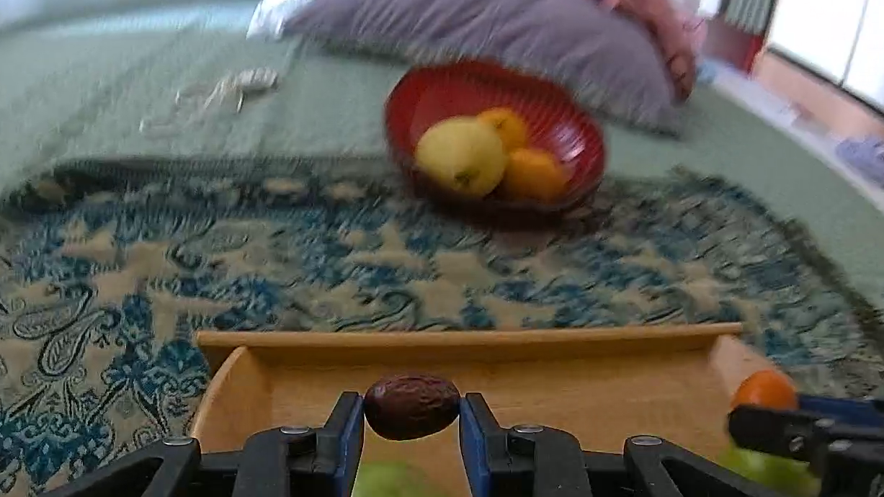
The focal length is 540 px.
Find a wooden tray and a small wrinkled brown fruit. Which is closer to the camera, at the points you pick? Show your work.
Wooden tray: at (490, 346), depth: about 31.3 cm
Small wrinkled brown fruit: at (410, 407), depth: about 15.0 cm
Comparison: 15.0 < 31.3
Closer: small wrinkled brown fruit
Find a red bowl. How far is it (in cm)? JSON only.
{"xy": [570, 124], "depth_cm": 52.3}
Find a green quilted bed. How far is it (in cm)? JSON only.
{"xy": [57, 60], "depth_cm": 79.1}
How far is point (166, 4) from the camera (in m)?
1.18
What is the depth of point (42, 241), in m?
0.36
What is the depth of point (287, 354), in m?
0.29
